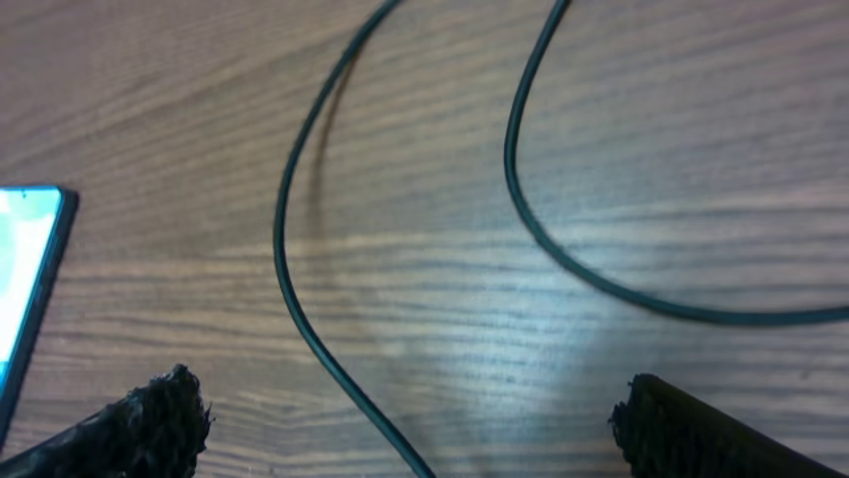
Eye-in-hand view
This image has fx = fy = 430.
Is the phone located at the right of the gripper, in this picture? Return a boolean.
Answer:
false
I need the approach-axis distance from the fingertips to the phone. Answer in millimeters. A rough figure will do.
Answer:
168 mm
